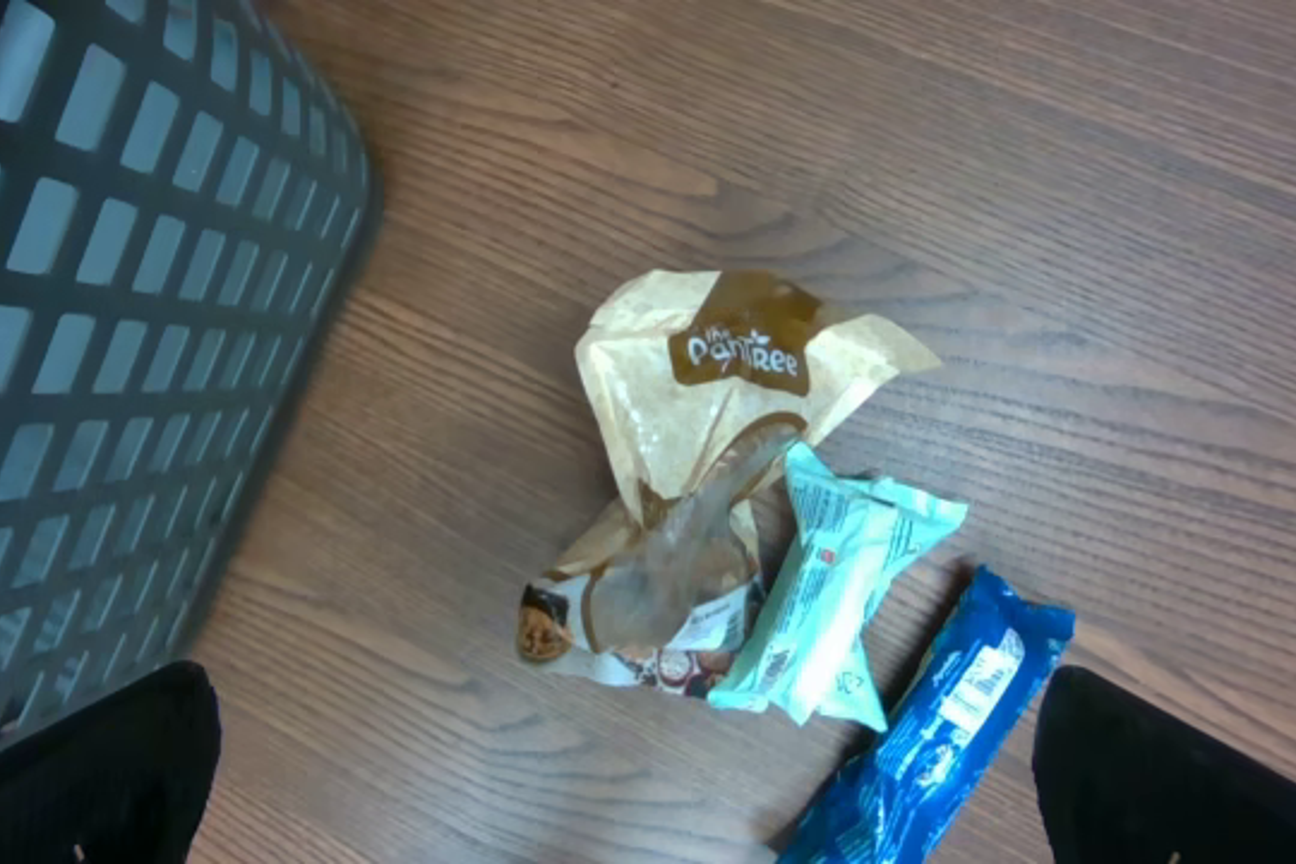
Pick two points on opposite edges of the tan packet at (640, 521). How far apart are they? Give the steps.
True span ≈ 18.7 cm
Edge pixels: (542, 665), (800, 289)
Span in the image = √((800 - 542)² + (665 - 289)²) = 456 px
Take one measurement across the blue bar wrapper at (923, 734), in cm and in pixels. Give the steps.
True span ≈ 4.5 cm
Edge pixels: (893, 713), (981, 775)
Span in the image = √((981 - 893)² + (775 - 713)²) = 108 px
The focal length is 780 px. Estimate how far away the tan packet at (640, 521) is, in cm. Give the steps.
Distance = focal length · true span / span in the image = 780 · 18.7 / 456 = 32.0 cm
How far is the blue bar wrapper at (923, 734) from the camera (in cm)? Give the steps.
Distance = focal length · true span / span in the image = 780 · 4.5 / 108 = 32.5 cm
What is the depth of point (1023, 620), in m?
0.343
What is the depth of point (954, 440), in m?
0.369
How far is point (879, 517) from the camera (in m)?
0.335
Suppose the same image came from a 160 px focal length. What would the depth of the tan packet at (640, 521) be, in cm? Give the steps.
Distance = focal length · true span / span in the image = 160 · 18.7 / 456 = 6.6 cm
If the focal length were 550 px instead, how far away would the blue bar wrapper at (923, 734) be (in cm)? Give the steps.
Distance = focal length · true span / span in the image = 550 · 4.5 / 108 = 22.9 cm
